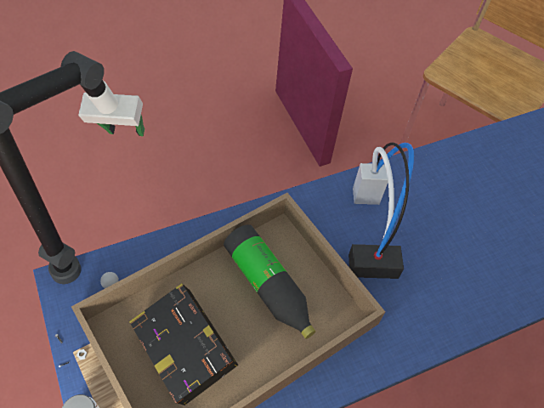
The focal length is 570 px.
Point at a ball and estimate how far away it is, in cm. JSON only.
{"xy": [109, 280], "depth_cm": 138.0}
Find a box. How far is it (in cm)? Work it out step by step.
Pixel: (183, 344)
Endpoints: (154, 303), (208, 386)
Span in pixels = √((208 - 154)² + (386 - 303)²) = 99 px
True span ≈ 22.4 cm
Distance = focal length · true span / span in pixels = 570 · 22.4 / 99 = 129.0 cm
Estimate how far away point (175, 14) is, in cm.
308.2
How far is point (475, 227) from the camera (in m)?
1.578
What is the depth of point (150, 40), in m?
2.955
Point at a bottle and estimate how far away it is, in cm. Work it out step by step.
Pixel: (269, 279)
Endpoints: (234, 229), (311, 336)
Span in pixels = √((311 - 234)² + (336 - 229)²) = 132 px
True span ≈ 31.7 cm
Distance = focal length · true span / span in pixels = 570 · 31.7 / 132 = 136.9 cm
